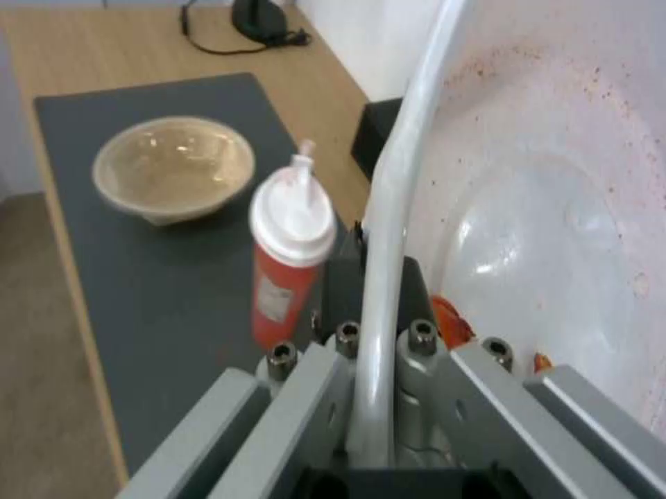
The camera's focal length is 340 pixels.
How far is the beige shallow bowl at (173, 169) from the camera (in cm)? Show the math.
Real size: about 15.6 cm
Edges: (161, 118), (186, 219)
Size in the image = sqrt((186 - 161)^2 + (219 - 118)^2) = 104 px
Depth = focal length * real size / size in the image = 340 * 15.6 / 104 = 51.0 cm
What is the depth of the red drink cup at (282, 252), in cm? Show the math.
Real size: about 7.9 cm
Edges: (254, 253), (329, 251)
Size in the image = sqrt((329 - 254)^2 + (253 - 251)^2) = 75 px
Depth = focal length * real size / size in the image = 340 * 7.9 / 75 = 35.8 cm
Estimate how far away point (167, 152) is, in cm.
53.1
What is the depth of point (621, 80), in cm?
15.8
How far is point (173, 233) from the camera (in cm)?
51.4
